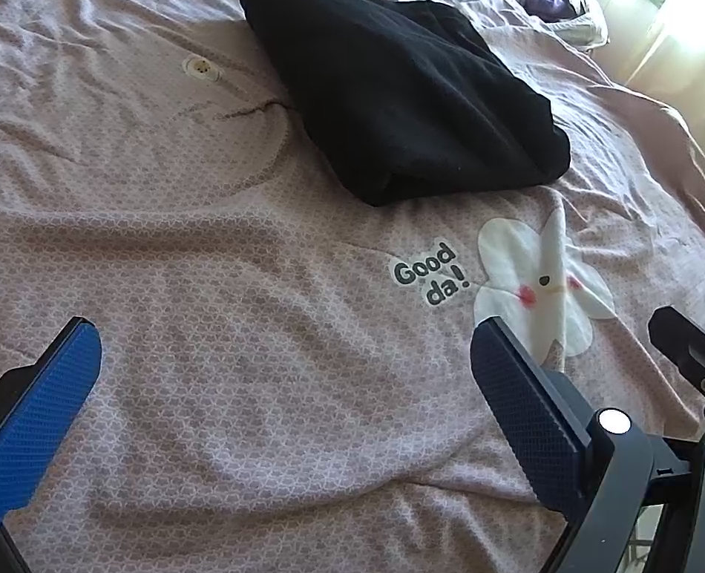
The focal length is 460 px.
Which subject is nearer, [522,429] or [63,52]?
[522,429]

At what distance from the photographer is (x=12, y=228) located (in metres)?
0.16

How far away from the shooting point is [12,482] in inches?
2.36

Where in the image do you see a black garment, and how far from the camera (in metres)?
(403,90), 0.243 metres

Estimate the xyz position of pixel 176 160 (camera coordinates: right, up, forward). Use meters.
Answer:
(-0.095, 0.067, 0.228)

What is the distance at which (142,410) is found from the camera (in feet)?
0.51

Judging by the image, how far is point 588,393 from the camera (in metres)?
0.24

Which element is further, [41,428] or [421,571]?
[421,571]

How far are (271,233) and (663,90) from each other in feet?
5.83

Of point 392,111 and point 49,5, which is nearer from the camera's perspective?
point 392,111

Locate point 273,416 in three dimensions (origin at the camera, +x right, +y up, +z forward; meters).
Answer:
(-0.029, -0.052, 0.174)

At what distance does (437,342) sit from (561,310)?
84mm

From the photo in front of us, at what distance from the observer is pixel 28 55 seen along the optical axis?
0.23 meters

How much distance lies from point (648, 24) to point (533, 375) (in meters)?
1.91

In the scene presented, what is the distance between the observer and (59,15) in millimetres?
269

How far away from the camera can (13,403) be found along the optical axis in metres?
0.07

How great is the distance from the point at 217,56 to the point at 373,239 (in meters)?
0.19

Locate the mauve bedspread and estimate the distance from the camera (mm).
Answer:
(61,187), 191 mm

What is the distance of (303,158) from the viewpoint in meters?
0.26
